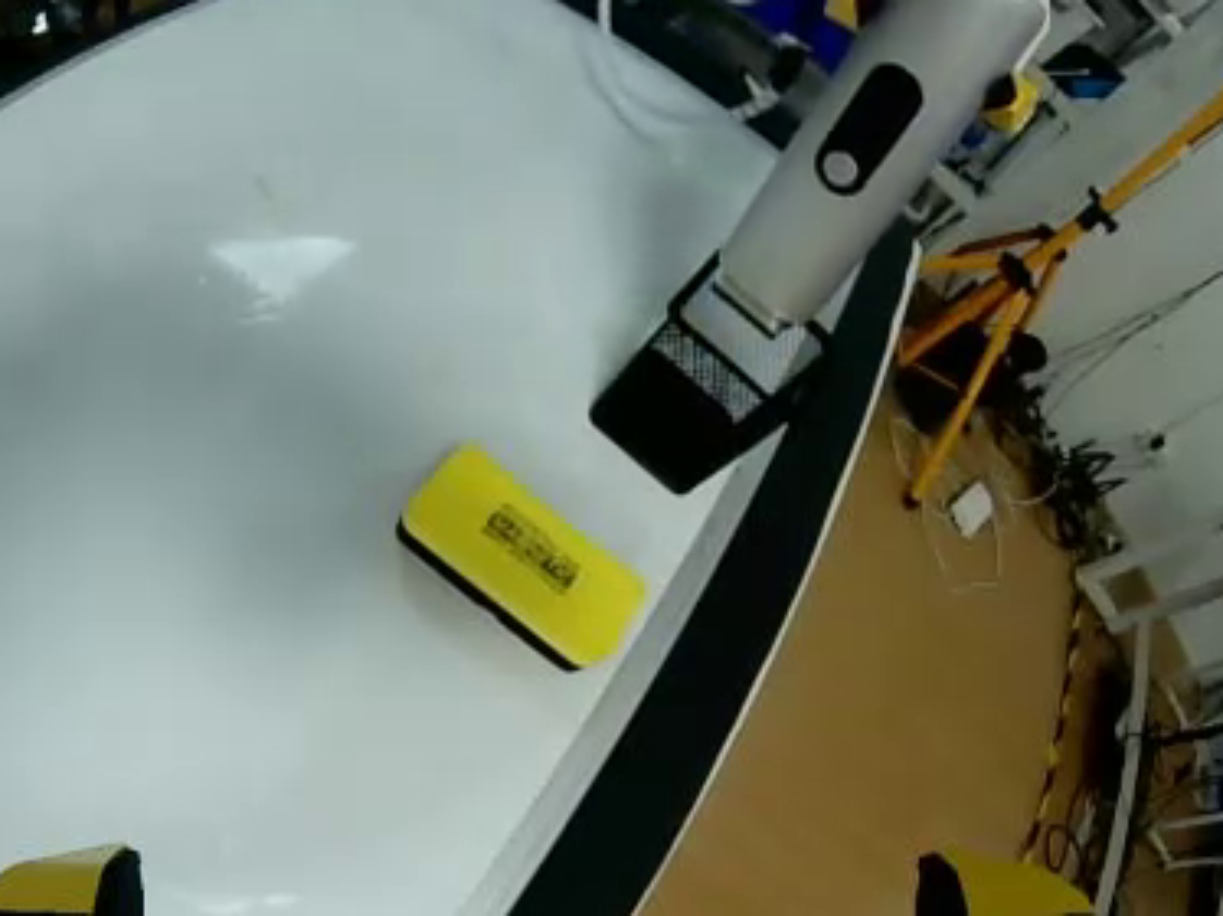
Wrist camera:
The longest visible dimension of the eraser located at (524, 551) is 11.4 centimeters.
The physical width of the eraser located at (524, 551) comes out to 5.4 centimeters.
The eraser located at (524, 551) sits 30.2 centimeters from the camera.
